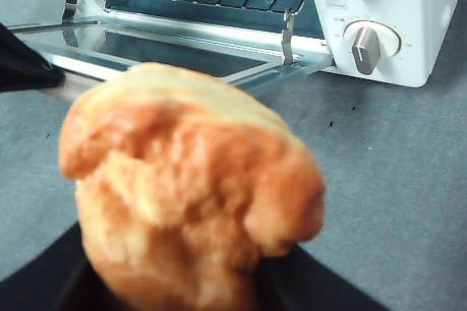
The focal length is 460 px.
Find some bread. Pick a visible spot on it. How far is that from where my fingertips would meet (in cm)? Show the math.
Where the fingertips would meet: at (174, 204), depth ≈ 12.3 cm
Bread: at (189, 197), depth ≈ 7.7 cm
Ahead = object depth − fingertip depth = 7.7 − 12.3 = -4.6 cm
Right of the fingertips ≈ 0.2 cm
Down from the fingertips ≈ -1.2 cm
Straight-line distance = √(ahead² + right² + down²) = √((-4.6)² + 0.2² + (-1.2)²) = 4.8 cm
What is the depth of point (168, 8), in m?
0.519
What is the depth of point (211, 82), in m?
0.103
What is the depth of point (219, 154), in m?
0.079
